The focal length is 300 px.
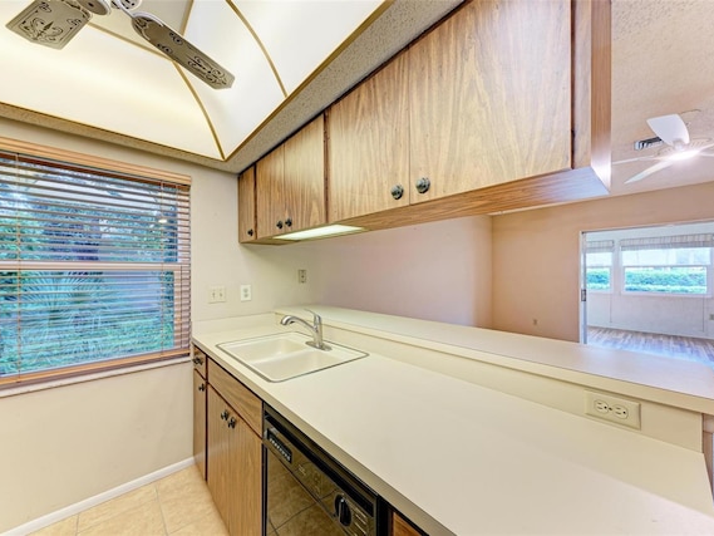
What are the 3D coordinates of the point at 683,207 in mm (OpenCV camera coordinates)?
(4180, -771, 3736)

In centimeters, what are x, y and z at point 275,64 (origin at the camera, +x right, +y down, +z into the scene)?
(-33, -83, 122)

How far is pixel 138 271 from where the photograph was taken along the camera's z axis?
5.82ft

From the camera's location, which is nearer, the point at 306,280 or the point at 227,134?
the point at 227,134

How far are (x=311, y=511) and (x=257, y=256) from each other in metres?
1.70

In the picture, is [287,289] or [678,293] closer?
[287,289]

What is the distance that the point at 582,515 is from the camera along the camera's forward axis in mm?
521

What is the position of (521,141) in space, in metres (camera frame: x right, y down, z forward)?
(0.39, -0.30, 0.70)

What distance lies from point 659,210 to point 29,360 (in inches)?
246

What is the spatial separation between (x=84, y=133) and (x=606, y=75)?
7.05 feet

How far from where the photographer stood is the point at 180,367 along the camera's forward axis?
1924mm

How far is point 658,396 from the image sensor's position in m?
0.72

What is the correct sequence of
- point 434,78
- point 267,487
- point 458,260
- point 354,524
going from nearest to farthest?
point 354,524 → point 434,78 → point 267,487 → point 458,260

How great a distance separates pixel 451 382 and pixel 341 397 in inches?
16.8

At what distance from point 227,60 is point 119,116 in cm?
64

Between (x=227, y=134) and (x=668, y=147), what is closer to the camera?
(x=227, y=134)

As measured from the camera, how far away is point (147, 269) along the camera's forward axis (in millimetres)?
1801

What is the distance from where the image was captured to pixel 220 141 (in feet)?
5.87

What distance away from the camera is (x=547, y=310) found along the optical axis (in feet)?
15.6

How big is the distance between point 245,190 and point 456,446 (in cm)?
191

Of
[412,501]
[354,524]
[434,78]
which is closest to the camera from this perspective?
[412,501]

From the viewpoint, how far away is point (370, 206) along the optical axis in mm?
1078

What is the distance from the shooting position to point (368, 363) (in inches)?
53.5
